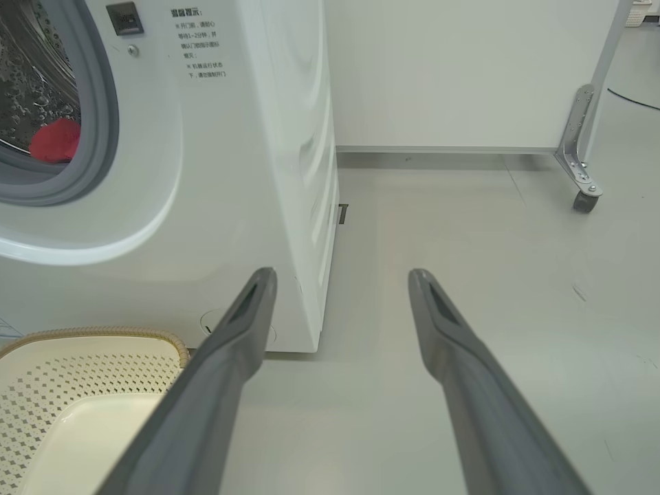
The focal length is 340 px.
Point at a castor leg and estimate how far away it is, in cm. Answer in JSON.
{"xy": [583, 200], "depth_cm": 72.7}
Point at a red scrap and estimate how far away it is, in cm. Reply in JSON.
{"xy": [56, 139], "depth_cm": 38.7}
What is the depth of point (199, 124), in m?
0.270
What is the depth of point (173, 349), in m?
0.409
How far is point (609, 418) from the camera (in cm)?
42.8
